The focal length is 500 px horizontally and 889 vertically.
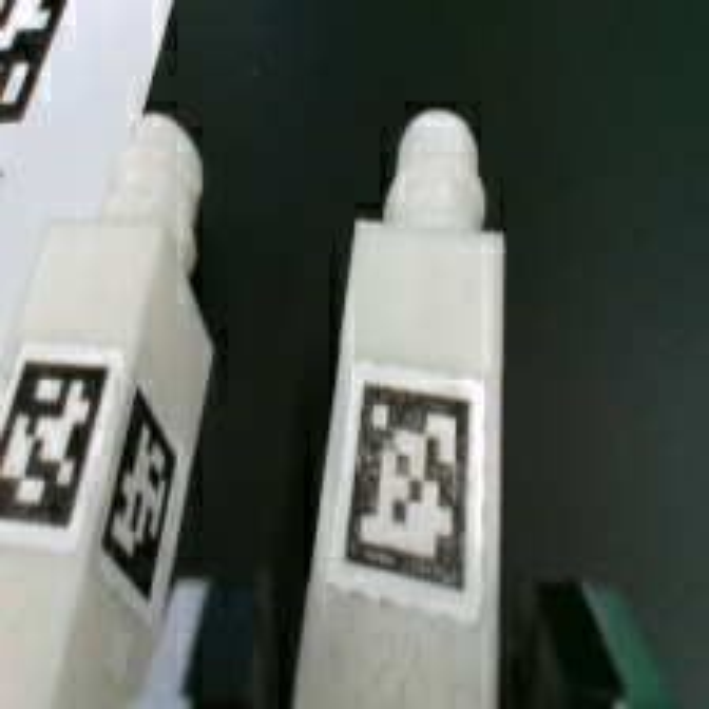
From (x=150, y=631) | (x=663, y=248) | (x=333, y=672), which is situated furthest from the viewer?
(x=663, y=248)

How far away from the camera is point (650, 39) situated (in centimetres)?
15.7

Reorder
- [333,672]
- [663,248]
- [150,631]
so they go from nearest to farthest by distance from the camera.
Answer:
1. [333,672]
2. [150,631]
3. [663,248]

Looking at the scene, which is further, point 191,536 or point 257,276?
point 257,276

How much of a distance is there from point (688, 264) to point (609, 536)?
0.05 m

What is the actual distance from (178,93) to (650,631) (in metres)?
0.16

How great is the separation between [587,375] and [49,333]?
0.12m

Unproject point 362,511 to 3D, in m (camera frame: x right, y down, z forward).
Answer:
(0.000, 0.014, 0.079)

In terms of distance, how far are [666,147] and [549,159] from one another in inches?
1.28

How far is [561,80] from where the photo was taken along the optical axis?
155 mm

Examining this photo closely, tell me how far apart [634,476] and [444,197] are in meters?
0.06

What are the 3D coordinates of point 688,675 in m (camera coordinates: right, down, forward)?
(0.065, 0.037, 0.099)

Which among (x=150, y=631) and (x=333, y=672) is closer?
(x=333, y=672)

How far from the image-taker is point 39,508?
9.1 centimetres

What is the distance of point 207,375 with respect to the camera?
5.19 inches

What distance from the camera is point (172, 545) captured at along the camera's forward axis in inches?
4.55

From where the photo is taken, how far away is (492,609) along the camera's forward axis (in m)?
0.07

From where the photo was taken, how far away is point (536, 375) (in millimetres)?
124

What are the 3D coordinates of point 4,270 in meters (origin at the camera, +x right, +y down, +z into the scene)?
(-0.107, -0.013, 0.151)

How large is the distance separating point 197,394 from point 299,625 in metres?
0.04

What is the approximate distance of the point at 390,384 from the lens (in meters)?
0.09

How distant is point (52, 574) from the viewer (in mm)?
87

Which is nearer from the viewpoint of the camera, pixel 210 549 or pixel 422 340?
pixel 422 340
